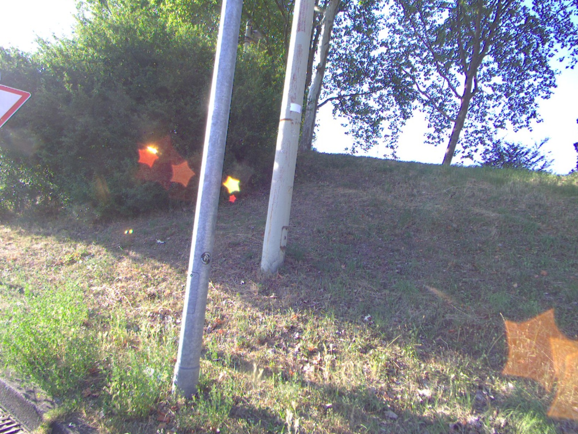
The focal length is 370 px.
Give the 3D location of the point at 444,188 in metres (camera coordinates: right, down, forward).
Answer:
(4.14, -0.73, 9.78)

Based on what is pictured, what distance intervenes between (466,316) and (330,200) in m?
5.38

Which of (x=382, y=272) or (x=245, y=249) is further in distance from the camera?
(x=245, y=249)

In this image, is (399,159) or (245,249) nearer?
(245,249)

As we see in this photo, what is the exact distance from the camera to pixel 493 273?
555cm

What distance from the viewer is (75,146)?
8.40m

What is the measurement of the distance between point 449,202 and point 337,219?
2855mm

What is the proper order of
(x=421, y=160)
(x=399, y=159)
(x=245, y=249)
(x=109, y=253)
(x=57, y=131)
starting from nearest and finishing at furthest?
1. (x=245, y=249)
2. (x=109, y=253)
3. (x=57, y=131)
4. (x=421, y=160)
5. (x=399, y=159)

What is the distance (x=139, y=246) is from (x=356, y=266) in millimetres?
4115

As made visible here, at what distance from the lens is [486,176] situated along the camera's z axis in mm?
10436

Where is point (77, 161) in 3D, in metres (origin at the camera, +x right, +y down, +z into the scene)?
(-5.16, -1.31, 8.95)

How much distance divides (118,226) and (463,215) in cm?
760

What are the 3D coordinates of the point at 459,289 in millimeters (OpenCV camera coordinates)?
(2349, 966, 5049)

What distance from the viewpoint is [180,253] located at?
6.48m

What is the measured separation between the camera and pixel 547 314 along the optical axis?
4.22 m

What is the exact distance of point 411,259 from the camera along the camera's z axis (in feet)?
20.0

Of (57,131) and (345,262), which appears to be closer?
(345,262)

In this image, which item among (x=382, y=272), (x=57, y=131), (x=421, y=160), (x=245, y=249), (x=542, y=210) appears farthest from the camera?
(x=421, y=160)

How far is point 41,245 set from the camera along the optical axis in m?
7.56

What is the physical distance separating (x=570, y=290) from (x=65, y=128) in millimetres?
10276

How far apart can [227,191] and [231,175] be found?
0.46 metres

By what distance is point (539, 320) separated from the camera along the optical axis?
4.20 meters

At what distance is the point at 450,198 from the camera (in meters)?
9.13
